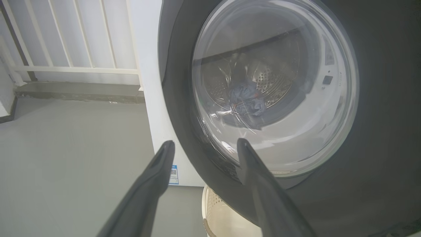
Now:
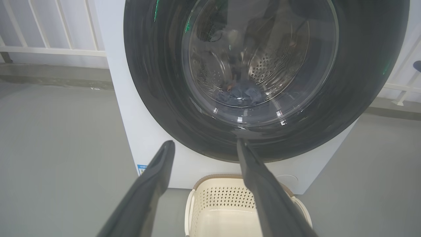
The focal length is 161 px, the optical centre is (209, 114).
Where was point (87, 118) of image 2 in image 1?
[107, 129]
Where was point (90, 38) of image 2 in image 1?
[109, 58]
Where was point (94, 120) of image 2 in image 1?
[113, 130]
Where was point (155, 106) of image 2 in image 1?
[177, 113]
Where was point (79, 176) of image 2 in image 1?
[104, 178]
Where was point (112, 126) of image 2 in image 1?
[130, 135]
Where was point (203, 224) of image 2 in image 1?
[216, 217]
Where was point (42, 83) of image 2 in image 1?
[64, 98]
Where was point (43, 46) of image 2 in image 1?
[67, 65]
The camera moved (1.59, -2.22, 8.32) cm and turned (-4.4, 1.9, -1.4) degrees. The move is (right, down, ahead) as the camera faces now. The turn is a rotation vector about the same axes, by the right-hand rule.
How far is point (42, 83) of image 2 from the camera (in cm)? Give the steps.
Match in image 1: (64, 98)
Lens distortion: too large to triangulate
Depth ≈ 108.4 cm
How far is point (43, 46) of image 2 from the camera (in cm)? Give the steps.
Match in image 1: (67, 65)
Lens distortion: too large to triangulate
Depth ≈ 98.3 cm
